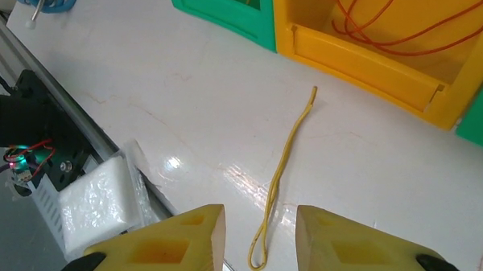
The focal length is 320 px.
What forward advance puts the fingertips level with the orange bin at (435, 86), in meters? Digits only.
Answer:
0.082
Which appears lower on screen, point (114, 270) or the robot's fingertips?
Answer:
point (114, 270)
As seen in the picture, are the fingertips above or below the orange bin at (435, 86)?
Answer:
below
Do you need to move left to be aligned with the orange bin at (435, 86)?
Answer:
no
